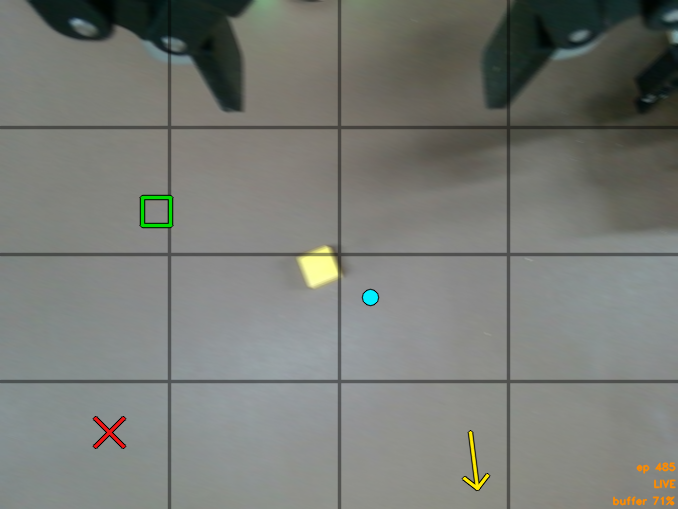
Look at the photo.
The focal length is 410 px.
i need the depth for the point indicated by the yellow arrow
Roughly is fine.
Roughly 621 mm
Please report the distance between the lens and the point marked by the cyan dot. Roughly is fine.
Roughly 660 mm
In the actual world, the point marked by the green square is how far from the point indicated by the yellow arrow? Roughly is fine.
Roughly 676 mm
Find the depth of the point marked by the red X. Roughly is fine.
Roughly 646 mm
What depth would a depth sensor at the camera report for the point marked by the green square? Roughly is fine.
Roughly 687 mm
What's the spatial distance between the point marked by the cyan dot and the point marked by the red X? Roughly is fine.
Roughly 467 mm
